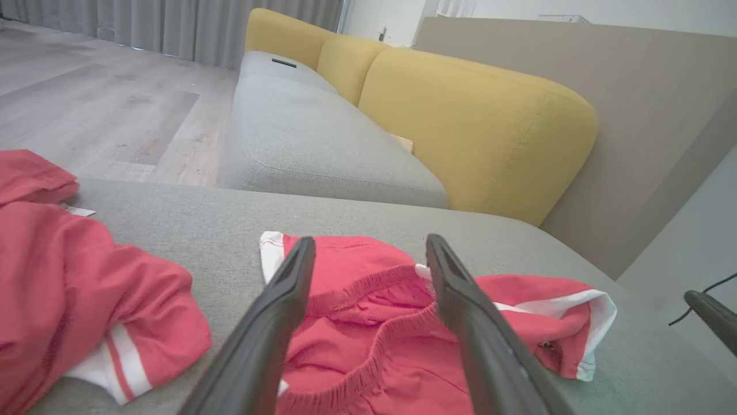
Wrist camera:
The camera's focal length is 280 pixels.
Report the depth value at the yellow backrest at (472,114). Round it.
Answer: 80 cm
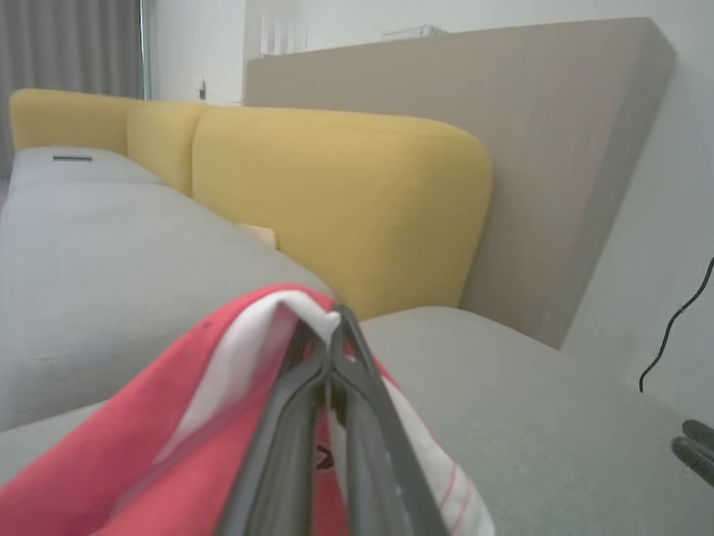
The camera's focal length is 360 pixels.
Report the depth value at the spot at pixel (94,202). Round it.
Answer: 93 cm
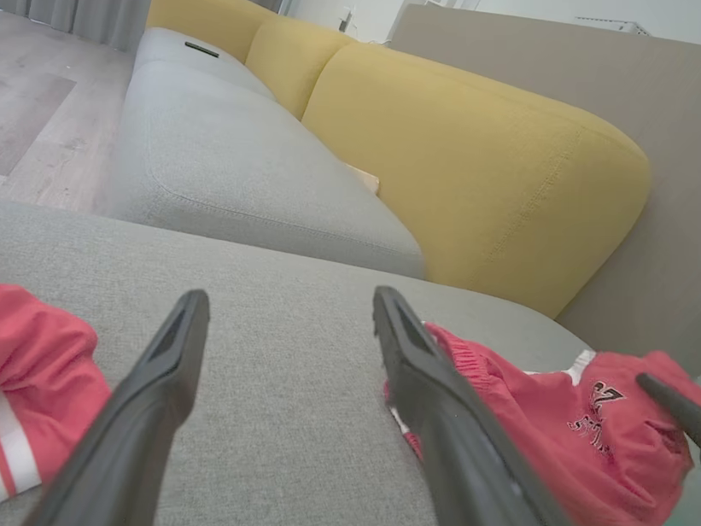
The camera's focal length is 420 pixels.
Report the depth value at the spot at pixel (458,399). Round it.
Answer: 8 cm
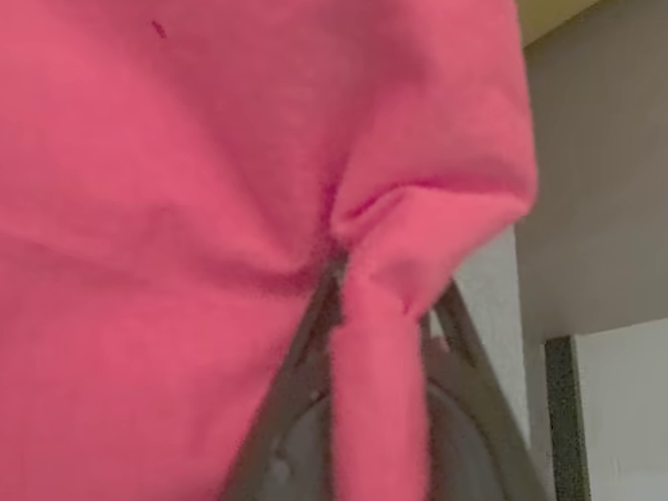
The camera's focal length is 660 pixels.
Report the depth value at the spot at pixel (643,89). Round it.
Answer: 47 cm
